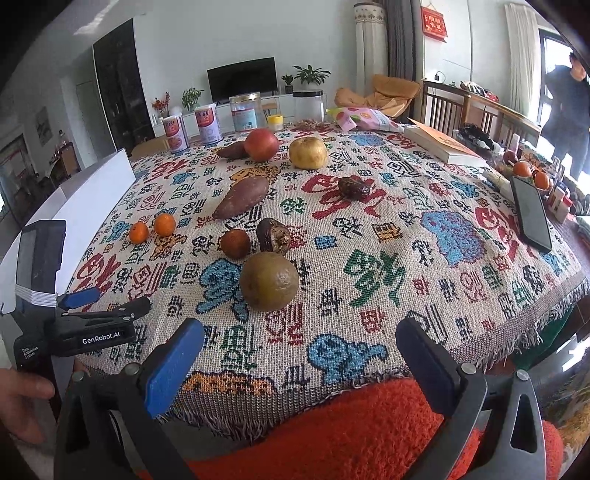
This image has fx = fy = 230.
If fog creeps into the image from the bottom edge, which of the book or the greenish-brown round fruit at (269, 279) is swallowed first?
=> The greenish-brown round fruit.
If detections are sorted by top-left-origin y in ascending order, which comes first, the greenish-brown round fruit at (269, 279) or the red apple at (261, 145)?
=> The red apple.
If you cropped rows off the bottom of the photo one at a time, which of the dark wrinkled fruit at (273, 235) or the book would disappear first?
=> The dark wrinkled fruit.
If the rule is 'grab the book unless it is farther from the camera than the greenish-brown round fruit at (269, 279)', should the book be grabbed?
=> No.
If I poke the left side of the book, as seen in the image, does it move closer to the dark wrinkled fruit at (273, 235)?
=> No.
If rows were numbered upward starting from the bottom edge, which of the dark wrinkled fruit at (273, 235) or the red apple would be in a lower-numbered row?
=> The dark wrinkled fruit.
